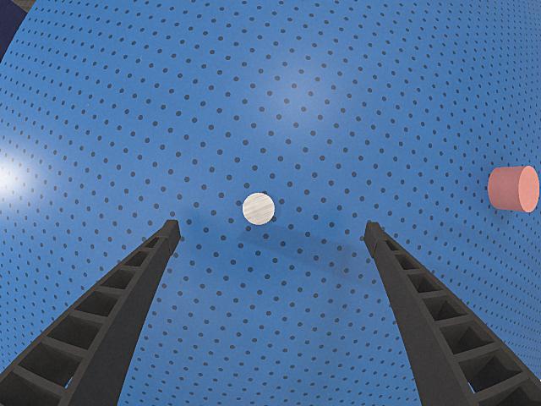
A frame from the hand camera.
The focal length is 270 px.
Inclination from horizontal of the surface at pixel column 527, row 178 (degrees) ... 0
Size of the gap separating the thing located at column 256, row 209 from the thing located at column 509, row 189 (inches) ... 7.2
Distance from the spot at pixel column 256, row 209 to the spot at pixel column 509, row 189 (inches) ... 7.7
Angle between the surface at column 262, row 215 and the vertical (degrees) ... 90
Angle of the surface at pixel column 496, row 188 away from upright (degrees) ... 0
